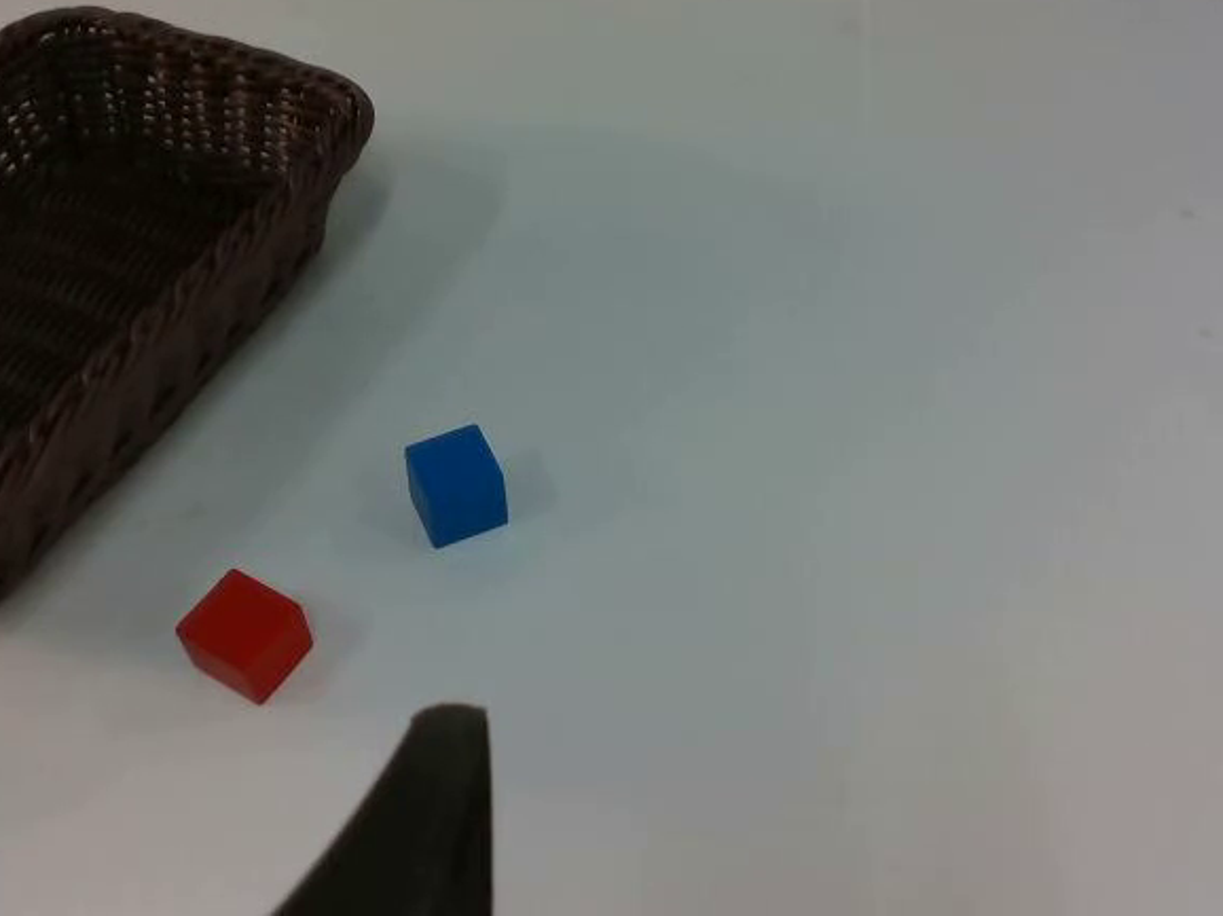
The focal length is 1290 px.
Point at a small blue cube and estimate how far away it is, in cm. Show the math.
Location: (455, 487)
Edge pixels: (438, 434), (475, 535)
Span in the image = √((475 - 438)² + (535 - 434)²) = 108 px
True span ≈ 4.0 cm
Depth = focal length × true span / span in the image = 1290 × 4.0 / 108 = 47.8 cm
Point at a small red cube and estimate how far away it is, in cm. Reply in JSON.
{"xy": [246, 633], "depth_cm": 42.2}
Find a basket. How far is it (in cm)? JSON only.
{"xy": [231, 290], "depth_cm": 48.3}
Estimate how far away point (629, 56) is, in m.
0.670
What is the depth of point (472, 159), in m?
0.620
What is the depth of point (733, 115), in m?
0.636
